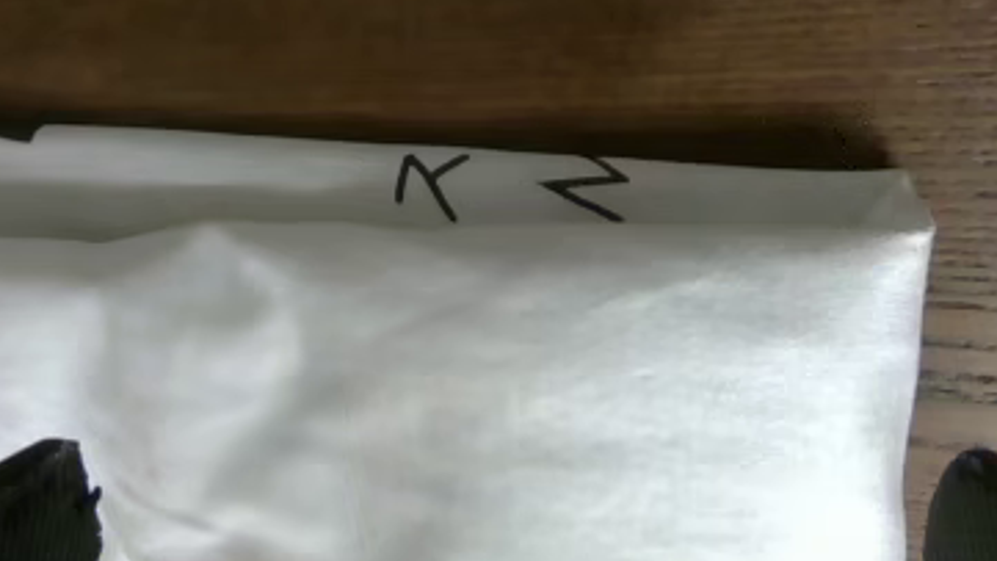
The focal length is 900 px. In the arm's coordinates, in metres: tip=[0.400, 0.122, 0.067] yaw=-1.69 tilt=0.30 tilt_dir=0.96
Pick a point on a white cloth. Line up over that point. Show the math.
White cloth: at (760, 263)
Spot straight below the gripper: (597, 298)
Error right in the image ~ 0.024 m
Error up in the image ~ 0.007 m
Image right, in the arm's axes = (cos(yaw), sin(yaw)) = (cos(-1.69), sin(-1.69)) = (-0.119, -0.993)
Image up, in the arm's axes = (-sin(yaw), cos(yaw)) = (0.993, -0.119)
Move = error right * image right + error up * image up = 0.024 * (-0.119, -0.993) + 0.007 * (0.993, -0.119) = (0.004, -0.025) m
Goal = tip + move = (0.400, 0.122) + (0.004, -0.025) = (0.404, 0.097) m
Length of the move = sqrt(0.004**2 + (-0.025)**2) = 0.025 m
Lined up to begin with (within 0.02 m)? 0.025 >= 0.02, so no
